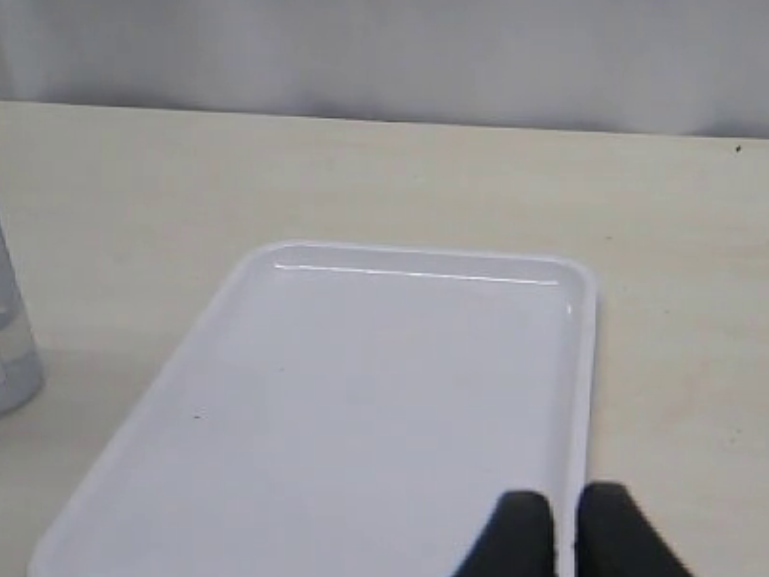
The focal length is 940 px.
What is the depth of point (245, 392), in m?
0.45
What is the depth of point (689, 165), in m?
0.69
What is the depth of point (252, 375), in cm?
46.2
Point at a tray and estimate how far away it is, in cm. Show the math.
Location: (313, 461)
Opposite edges: (122, 427), (584, 462)
Apparent span = sqrt((584 - 122)^2 + (462 - 427)^2) = 463 px
True span: about 20.5 cm
Depth = focal length * true span / apparent span = 940 * 20.5 / 463 = 41.6 cm
